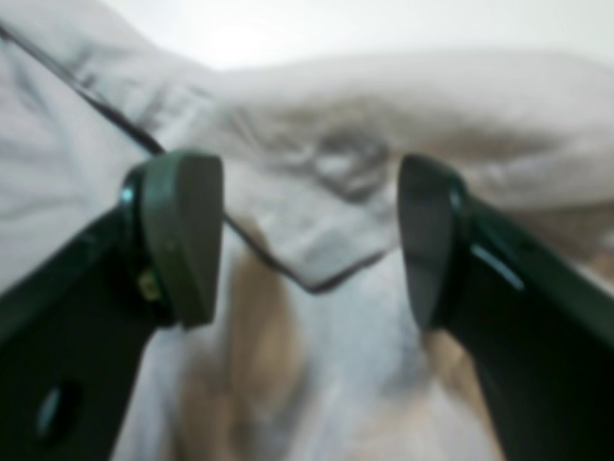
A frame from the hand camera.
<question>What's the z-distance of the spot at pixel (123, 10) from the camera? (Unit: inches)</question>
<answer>approximately 6.6 in</answer>
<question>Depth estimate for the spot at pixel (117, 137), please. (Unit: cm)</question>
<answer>approximately 14.3 cm</answer>
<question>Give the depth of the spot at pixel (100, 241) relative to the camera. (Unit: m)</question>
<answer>approximately 0.081 m</answer>
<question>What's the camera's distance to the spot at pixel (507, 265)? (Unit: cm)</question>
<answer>approximately 7.2 cm</answer>
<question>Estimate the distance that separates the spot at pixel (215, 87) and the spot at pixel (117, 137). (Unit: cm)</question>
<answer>approximately 3.9 cm</answer>
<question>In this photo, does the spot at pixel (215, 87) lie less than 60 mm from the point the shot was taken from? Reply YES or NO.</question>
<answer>NO</answer>
